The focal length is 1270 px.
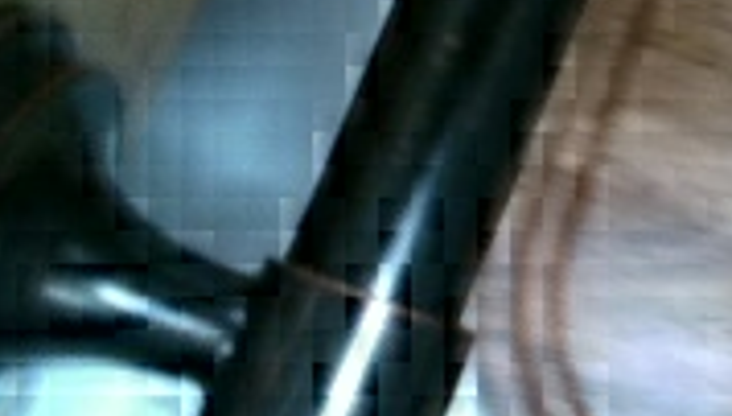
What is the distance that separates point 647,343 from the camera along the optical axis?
21.1cm

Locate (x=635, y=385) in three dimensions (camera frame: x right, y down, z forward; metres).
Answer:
(0.045, 0.030, 0.211)

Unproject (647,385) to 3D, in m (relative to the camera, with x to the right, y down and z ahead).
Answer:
(0.047, 0.030, 0.210)

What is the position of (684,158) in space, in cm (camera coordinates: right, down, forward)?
(5.4, -0.8, 21.2)

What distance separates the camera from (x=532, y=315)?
0.213m

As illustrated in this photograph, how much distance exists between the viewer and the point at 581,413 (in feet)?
0.693

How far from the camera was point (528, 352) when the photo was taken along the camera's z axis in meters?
0.212

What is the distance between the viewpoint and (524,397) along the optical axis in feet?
0.696

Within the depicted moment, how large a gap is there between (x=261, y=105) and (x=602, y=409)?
8.1cm

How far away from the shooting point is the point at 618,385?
0.211 metres

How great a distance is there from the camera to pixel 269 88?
0.767 ft

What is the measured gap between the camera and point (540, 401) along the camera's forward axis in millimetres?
212

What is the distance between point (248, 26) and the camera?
235mm
